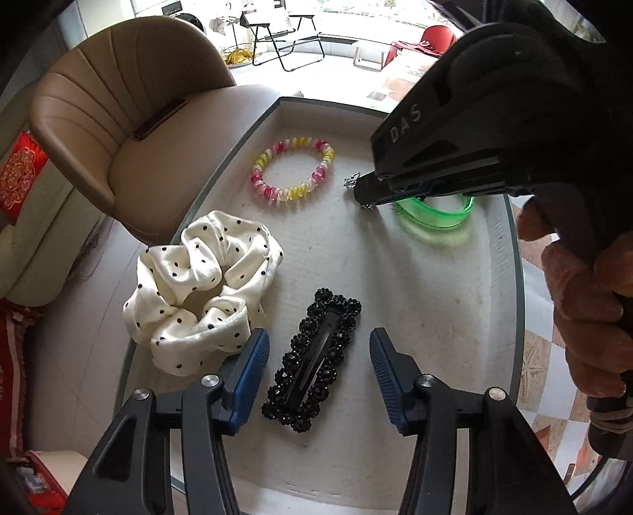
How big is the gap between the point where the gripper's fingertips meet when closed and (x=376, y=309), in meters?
0.037

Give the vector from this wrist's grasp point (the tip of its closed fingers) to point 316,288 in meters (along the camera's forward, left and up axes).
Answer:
(0.013, 0.002, 0.024)

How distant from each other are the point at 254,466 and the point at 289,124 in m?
0.266

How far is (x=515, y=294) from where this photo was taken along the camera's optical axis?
0.380 ft

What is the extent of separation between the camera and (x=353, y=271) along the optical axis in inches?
5.84

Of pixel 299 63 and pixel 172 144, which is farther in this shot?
pixel 299 63

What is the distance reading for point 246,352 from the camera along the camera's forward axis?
0.312ft

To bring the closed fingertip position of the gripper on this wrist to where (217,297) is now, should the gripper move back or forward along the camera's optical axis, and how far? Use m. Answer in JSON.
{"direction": "back", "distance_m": 0.021}

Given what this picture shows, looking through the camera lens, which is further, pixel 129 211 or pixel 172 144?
pixel 172 144

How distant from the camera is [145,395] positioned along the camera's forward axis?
0.061 meters

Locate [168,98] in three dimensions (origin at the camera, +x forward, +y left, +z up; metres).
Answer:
(0.467, 0.431, 0.492)

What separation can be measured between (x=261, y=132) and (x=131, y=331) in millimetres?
172

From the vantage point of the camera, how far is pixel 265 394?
0.120 metres

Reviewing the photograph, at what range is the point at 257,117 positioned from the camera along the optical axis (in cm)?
41.5

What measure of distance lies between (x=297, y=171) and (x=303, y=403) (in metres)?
0.162

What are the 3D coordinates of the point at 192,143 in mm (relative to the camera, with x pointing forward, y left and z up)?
(384, 250, 250)

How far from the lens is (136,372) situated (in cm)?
9.9

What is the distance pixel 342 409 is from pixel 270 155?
0.191m

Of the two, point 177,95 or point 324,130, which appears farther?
point 177,95

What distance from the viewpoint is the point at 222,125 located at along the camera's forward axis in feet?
1.326

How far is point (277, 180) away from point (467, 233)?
0.153 m

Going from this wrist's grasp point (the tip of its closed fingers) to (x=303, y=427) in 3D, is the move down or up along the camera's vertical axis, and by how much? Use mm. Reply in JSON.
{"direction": "down", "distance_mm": 46}

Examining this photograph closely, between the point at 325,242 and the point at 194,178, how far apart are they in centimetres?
31.4

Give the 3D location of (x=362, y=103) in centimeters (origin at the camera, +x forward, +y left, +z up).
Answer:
(23.4, -5.0, 19.6)

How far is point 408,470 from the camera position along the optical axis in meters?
0.101

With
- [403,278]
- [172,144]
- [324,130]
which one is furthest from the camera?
[172,144]

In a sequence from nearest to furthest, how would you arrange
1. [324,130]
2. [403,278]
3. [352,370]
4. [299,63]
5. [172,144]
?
[352,370]
[403,278]
[324,130]
[172,144]
[299,63]
